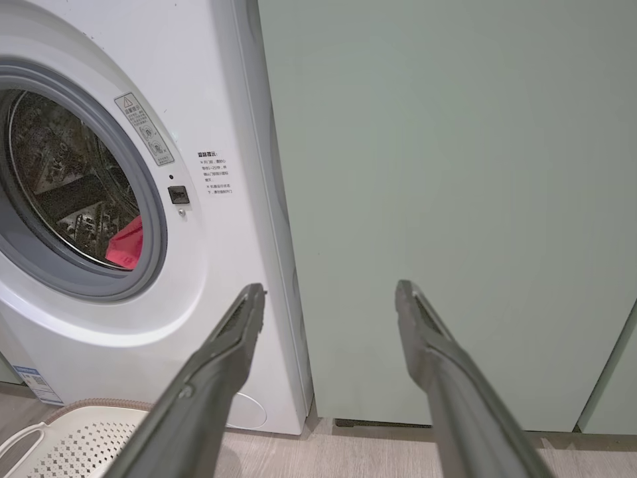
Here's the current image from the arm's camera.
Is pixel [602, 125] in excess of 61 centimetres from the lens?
No.
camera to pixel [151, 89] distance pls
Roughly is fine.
32 centimetres.
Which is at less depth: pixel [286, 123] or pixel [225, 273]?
Pixel [286, 123].
